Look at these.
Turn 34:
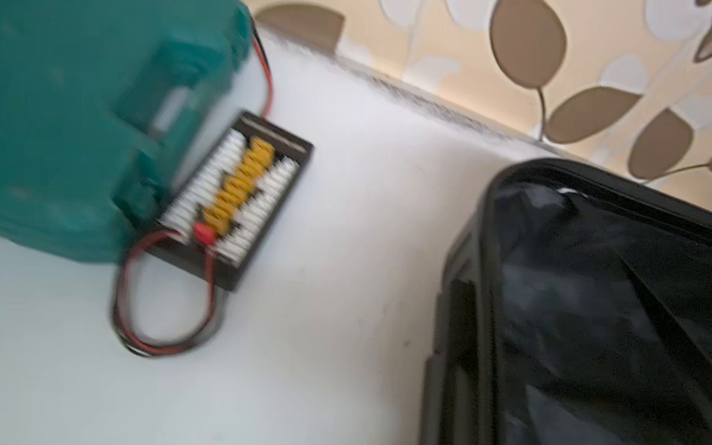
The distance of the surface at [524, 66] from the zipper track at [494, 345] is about 35 centimeters.
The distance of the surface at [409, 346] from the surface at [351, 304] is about 5 centimeters.
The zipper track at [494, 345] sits 19 centimeters from the camera.
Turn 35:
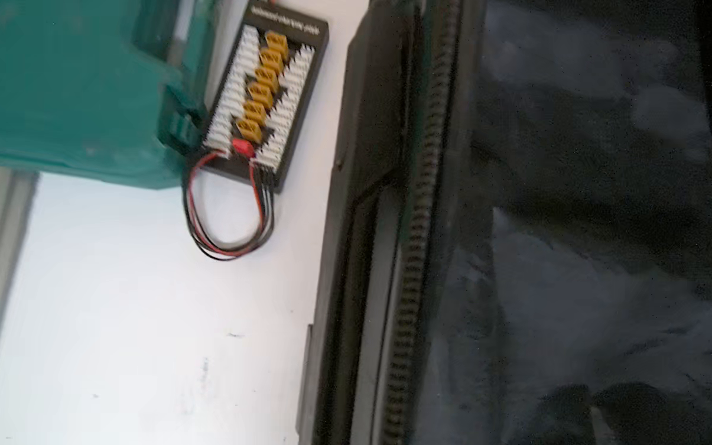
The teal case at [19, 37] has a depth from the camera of 29 centimeters.
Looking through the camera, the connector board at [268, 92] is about 32 centimeters away.
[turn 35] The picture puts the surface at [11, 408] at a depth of 29 centimeters.
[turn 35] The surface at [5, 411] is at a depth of 29 centimeters.
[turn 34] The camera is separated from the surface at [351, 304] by 30 centimeters.
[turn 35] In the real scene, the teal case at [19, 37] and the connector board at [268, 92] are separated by 16 centimeters, point to point.
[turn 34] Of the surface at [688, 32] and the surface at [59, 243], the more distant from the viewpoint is the surface at [688, 32].
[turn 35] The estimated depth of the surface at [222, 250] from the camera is 31 centimeters.
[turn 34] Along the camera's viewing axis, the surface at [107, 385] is 23 centimeters out.
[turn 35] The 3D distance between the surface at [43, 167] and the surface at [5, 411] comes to 16 centimeters.
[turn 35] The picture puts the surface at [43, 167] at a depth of 29 centimeters.
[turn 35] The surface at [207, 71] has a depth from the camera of 32 centimeters.
